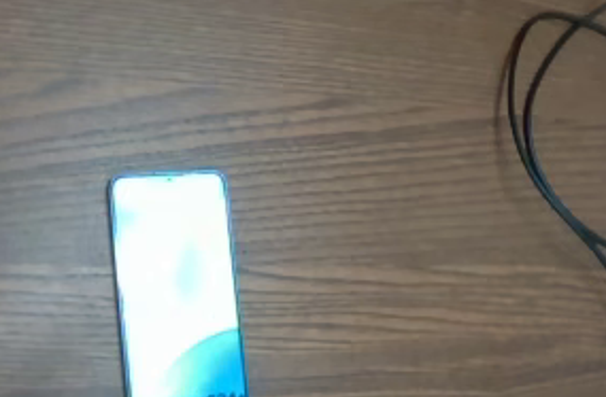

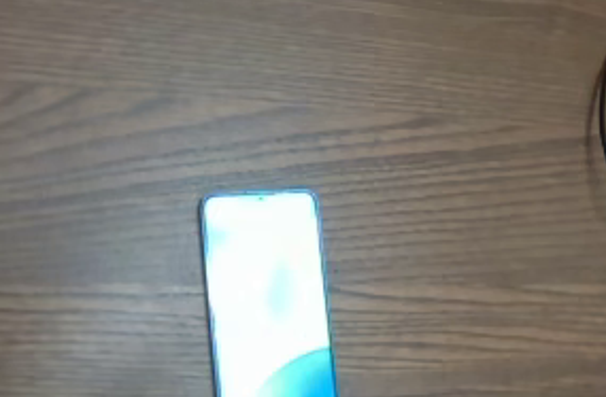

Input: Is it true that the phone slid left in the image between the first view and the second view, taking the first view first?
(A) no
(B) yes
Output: (A)
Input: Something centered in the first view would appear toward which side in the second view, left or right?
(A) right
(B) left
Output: (A)
